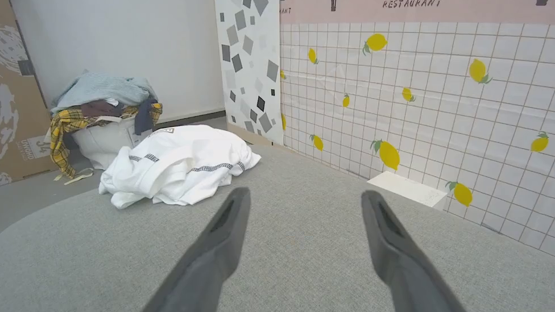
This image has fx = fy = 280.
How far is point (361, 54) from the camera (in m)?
0.936
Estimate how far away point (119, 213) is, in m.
0.399
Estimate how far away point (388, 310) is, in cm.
24.3
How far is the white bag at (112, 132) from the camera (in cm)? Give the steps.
Physical size ≈ 30.4 cm
Edges: (83, 155), (133, 117)
Size in pixels = √((133 - 83)² + (155 - 117)²) = 63 px
Distance = focal length × physical size / size in pixels = 280 × 30.4 / 63 = 135.1 cm
